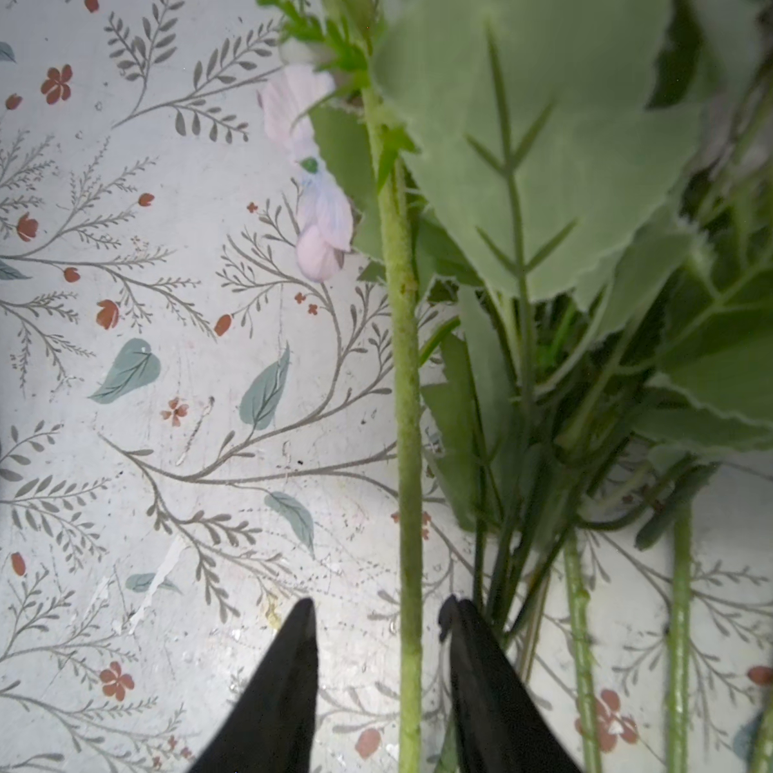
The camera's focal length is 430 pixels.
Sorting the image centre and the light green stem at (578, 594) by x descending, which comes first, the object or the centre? the object
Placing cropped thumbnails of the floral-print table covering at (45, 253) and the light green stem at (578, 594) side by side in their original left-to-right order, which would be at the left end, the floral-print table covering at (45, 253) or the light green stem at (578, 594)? the floral-print table covering
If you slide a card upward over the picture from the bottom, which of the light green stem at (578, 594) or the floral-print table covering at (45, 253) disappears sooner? the light green stem
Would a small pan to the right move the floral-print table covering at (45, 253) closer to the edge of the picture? yes
